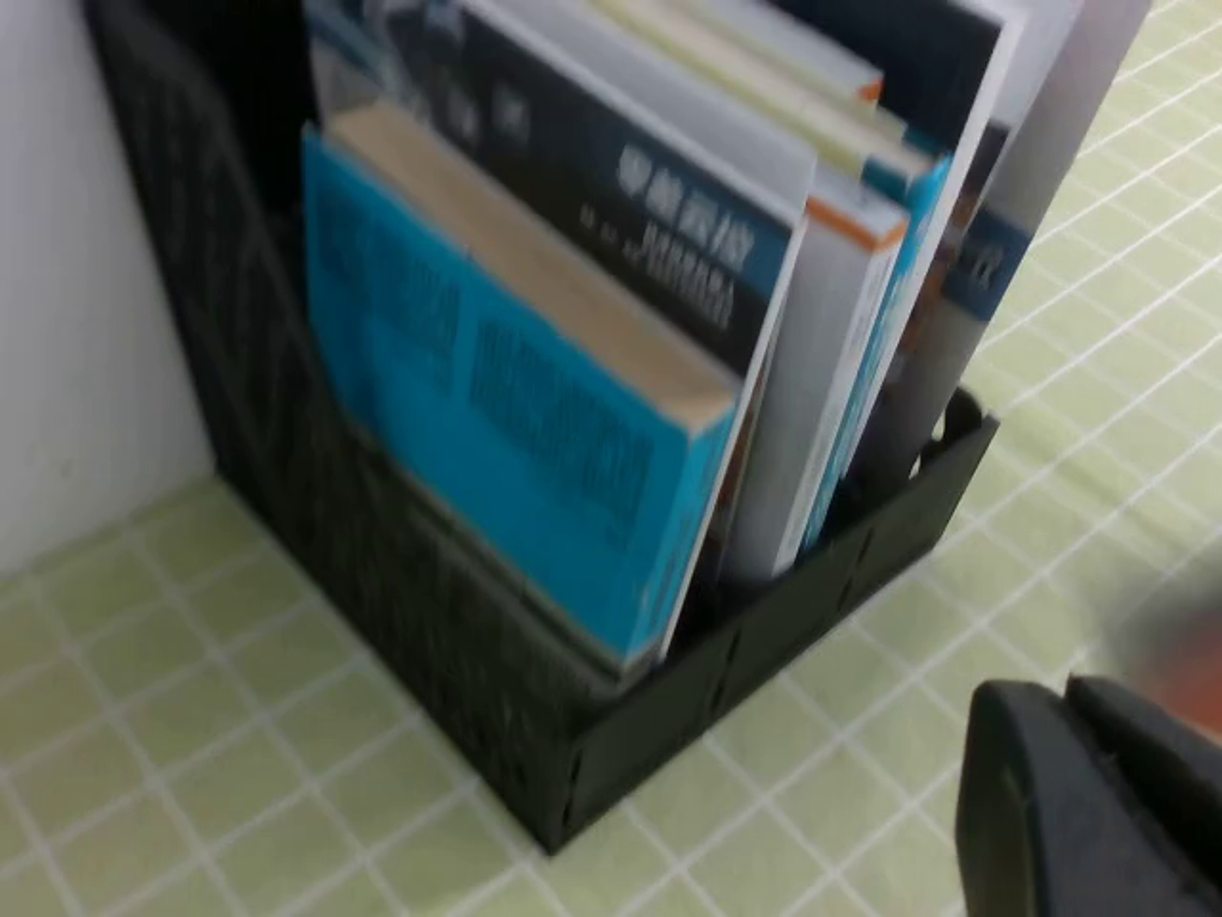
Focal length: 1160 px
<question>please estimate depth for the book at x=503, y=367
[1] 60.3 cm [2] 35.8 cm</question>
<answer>[2] 35.8 cm</answer>
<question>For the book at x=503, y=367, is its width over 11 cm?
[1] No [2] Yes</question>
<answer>[2] Yes</answer>
